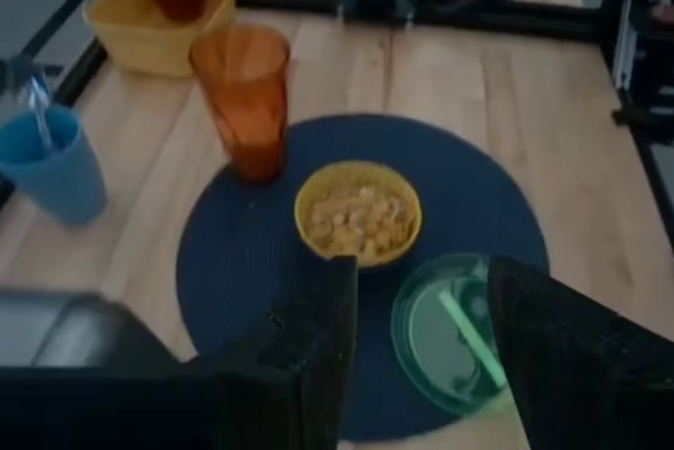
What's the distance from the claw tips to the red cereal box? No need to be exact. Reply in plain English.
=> The camera can't see the red cereal box from here.
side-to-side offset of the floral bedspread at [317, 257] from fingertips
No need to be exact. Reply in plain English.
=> I can't find the floral bedspread in this picture.
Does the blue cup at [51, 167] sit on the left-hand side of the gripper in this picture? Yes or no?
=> Yes
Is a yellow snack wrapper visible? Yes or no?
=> No
